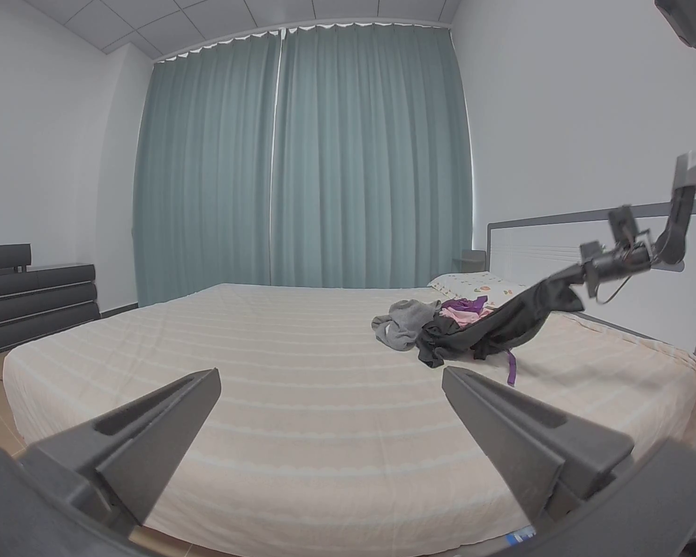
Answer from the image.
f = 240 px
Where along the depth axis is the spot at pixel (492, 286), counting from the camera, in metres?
~1.096 m
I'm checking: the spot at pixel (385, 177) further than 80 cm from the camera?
yes
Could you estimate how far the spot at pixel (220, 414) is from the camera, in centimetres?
~38.7 cm
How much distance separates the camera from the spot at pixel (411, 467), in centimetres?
~30.4 cm
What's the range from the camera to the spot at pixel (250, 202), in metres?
~1.910 m
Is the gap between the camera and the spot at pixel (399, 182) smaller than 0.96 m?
no
